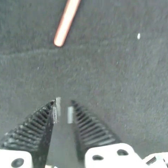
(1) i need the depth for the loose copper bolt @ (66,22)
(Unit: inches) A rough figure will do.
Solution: 5
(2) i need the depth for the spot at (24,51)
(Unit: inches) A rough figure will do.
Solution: 6
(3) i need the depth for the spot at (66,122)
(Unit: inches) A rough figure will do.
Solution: 8
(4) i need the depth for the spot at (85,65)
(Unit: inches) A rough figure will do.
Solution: 6
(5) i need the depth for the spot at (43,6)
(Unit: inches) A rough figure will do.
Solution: 5
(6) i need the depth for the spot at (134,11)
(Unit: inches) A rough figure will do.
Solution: 5
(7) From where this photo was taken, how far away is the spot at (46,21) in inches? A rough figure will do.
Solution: 5
